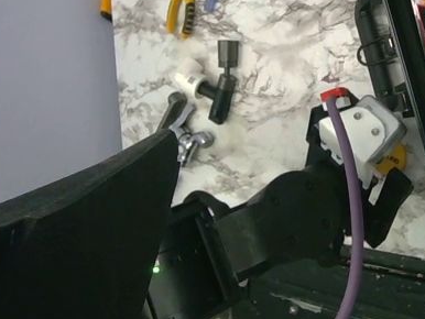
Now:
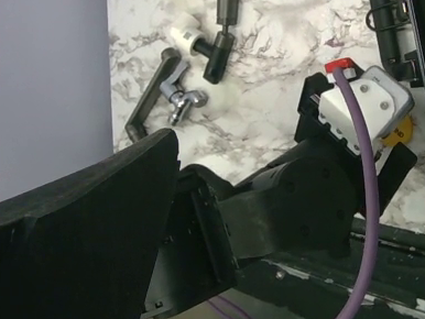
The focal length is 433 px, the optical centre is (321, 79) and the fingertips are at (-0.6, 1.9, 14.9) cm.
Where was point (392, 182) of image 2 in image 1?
[391, 206]
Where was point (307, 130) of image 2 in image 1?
[312, 157]
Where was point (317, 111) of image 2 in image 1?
[319, 138]
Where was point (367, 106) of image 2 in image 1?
[358, 131]
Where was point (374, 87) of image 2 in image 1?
[367, 114]
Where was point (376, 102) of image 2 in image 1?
[367, 129]
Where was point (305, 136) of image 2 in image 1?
[310, 163]
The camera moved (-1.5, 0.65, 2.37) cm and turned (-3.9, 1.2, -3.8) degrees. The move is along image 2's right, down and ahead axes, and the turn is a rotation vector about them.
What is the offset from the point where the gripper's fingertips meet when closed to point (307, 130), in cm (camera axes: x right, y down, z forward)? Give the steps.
In image 1: (312, 157)
Lens distortion: small
With the camera's turn undone = (312, 157) rotated by (3.9, -1.2, 3.8) degrees = (299, 126)
Shift in x = 299 - 307 = -8 px, too small to triangulate
Depth ≈ 38.1 cm
Right of the camera = (x - centre x) × depth / focal length = (307 - 321) × 38.1 / 433 = -1.2 cm
Down from the camera = (y - centre y) × depth / focal length = (130 - 79) × 38.1 / 433 = 4.5 cm
From the fingertips = (right, down, depth) - fingertips = (-1.2, 4.5, 38.1) - (-0.6, 1.9, 14.9) = (-0.6, 2.6, 23.2) cm
Between the fingers? no
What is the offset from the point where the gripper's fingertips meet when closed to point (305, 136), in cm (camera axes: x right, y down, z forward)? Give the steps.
In image 1: (310, 163)
Lens distortion: small
With the camera's turn undone = (310, 163) rotated by (3.9, -1.2, 3.8) degrees = (297, 132)
Shift in x = 297 - 305 = -8 px, too small to triangulate
Depth ≈ 38.7 cm
Right of the camera = (x - centre x) × depth / focal length = (305 - 321) × 38.7 / 433 = -1.4 cm
Down from the camera = (y - centre y) × depth / focal length = (136 - 79) × 38.7 / 433 = 5.1 cm
From the fingertips = (right, down, depth) - fingertips = (-1.4, 5.1, 38.7) - (-0.6, 1.9, 14.9) = (-0.8, 3.2, 23.8) cm
Between the fingers? no
